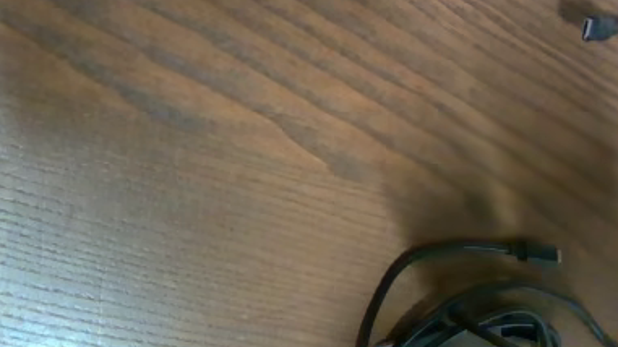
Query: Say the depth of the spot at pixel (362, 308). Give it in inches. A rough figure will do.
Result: 10 inches
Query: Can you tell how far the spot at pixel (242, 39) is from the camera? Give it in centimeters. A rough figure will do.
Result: 21 centimeters
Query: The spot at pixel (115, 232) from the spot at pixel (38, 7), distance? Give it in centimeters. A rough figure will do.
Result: 9 centimeters
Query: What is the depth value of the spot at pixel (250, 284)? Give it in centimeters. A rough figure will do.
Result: 23 centimeters
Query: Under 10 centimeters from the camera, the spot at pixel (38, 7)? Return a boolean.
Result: false
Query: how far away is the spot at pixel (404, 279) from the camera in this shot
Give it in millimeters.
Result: 271 millimeters
